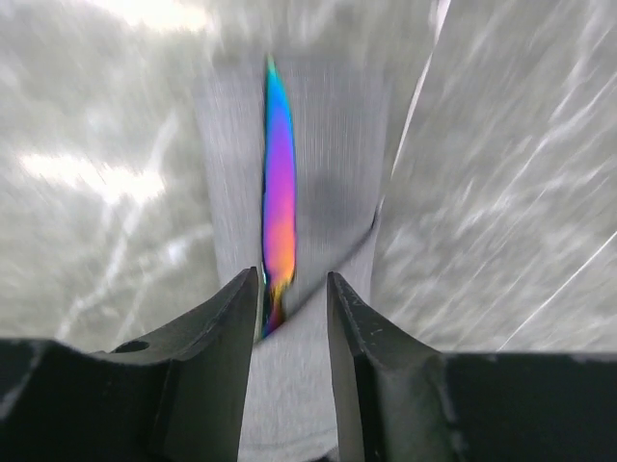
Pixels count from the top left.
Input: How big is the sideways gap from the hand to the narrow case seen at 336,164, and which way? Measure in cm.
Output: 2.1 centimeters to the right.
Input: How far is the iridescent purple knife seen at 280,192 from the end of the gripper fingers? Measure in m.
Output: 0.067 meters.
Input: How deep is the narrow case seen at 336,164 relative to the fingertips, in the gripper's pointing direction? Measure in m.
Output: 0.078 meters.
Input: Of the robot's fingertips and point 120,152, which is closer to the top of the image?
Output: Point 120,152.
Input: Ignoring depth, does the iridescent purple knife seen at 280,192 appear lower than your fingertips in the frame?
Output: No.
